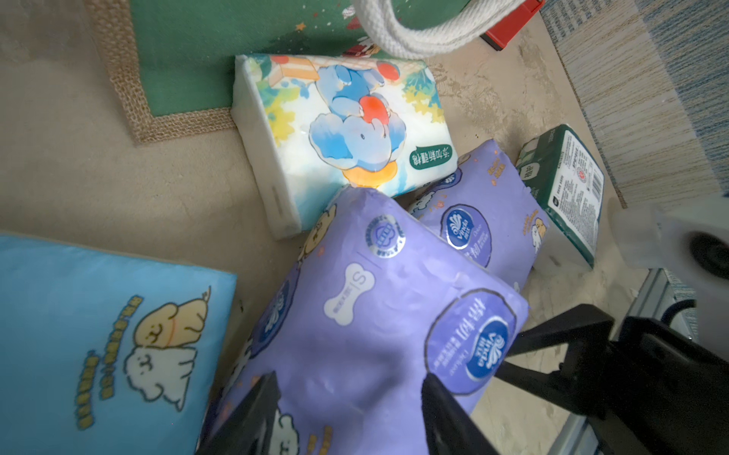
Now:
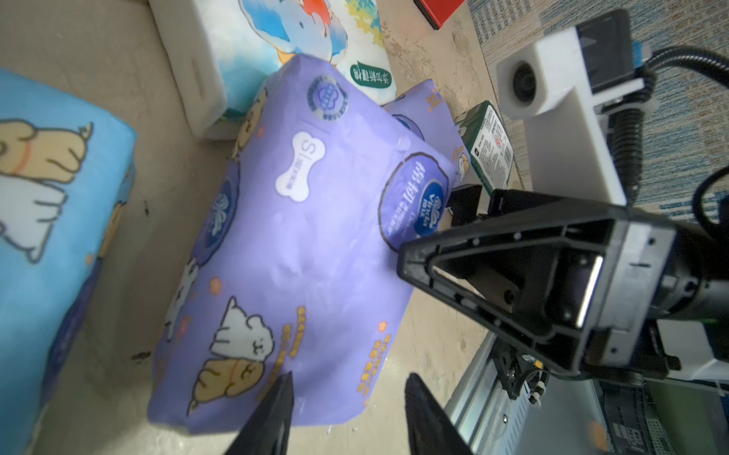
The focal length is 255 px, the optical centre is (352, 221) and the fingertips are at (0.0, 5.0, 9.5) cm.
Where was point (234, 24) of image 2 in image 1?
[306, 159]
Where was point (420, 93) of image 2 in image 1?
[480, 165]
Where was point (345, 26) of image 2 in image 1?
[403, 117]
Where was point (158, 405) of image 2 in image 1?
out of view
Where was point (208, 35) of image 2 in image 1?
[285, 176]
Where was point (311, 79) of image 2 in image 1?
[372, 217]
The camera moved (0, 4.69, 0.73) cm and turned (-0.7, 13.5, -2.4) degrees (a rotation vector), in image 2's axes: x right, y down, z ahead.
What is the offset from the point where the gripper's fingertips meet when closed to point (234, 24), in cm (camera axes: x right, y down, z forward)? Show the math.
In image 1: (306, 159)
Lens distortion: small
Without the rotation = (306, 159) rotated by (0.7, -13.5, 2.4) degrees = (243, 148)
Disparity in y = 148 - 24 = 124 px
Pixels from centre = 148 - 221 = -73 px
Depth = (focal length · move down - pixels from centre · move ahead) / disparity = (255 · 4.69 - (-73) · 0.73) / 124 = (1195.95 - (-53.29)) / 124 = 1249.24 / 124 = 10.1 cm
Right of the camera ≈ -4.7 cm
Down from the camera ≈ -7.3 cm
From the fingertips = (right, down, depth) - fingertips = (-4.7, -7.3, 10.1) - (0.0, 5.0, 9.5) = (-4.7, -12.3, 0.6) cm
Between the fingers? no
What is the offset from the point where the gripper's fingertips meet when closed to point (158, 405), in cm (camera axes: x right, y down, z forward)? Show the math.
In image 1: out of view, so can't triangulate
Depth by eye ≈ 8.4 cm
Right of the camera ≈ -6.4 cm
Down from the camera ≈ 5.7 cm
From the fingertips = (right, down, depth) - fingertips = (-6.4, 5.7, 8.4) - (0.0, 5.0, 9.5) = (-6.4, 0.7, -1.1) cm
Between the fingers? no
